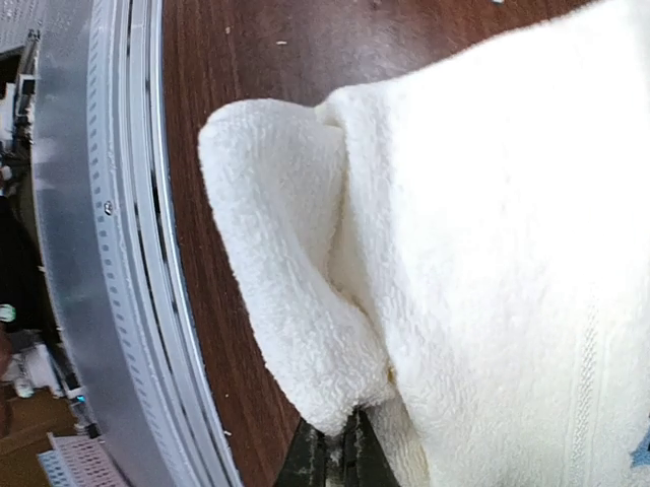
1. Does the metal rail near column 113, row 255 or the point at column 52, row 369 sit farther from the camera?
The point at column 52, row 369
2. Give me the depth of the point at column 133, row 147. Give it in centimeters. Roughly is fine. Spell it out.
Eighteen centimetres
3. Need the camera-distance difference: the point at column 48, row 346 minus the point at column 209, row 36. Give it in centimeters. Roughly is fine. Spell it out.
Forty-five centimetres
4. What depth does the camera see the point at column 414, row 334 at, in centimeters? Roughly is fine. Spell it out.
Eight centimetres
